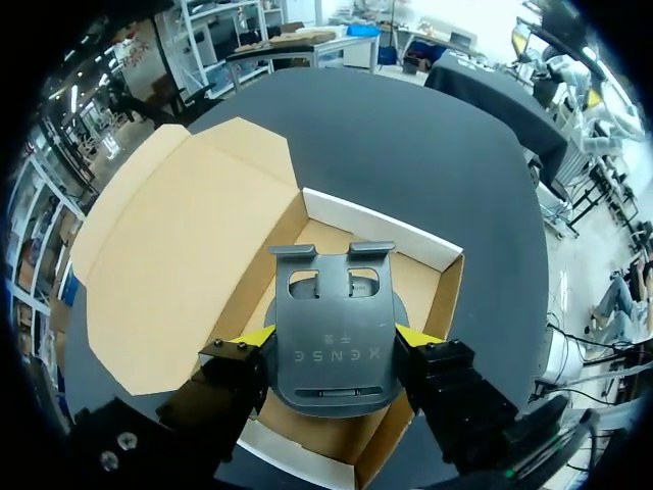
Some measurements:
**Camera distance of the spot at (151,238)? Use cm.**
12.9 centimeters

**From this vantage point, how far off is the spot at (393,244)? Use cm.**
11.2 centimeters

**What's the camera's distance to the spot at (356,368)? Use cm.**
9.4 centimeters

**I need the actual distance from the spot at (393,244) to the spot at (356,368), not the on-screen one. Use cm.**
6.7 centimeters

